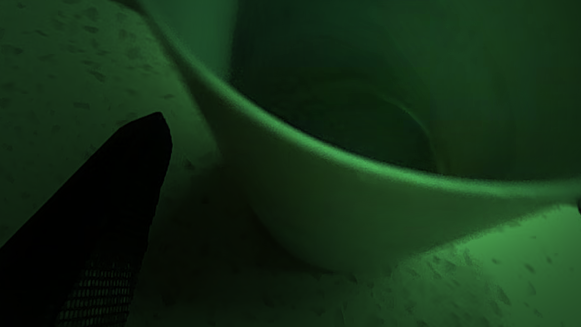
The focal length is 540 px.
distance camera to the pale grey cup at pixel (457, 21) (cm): 11.5
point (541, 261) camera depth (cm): 15.4
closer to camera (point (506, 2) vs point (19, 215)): point (506, 2)
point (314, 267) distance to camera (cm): 15.2
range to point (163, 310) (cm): 14.8
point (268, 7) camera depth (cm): 11.6
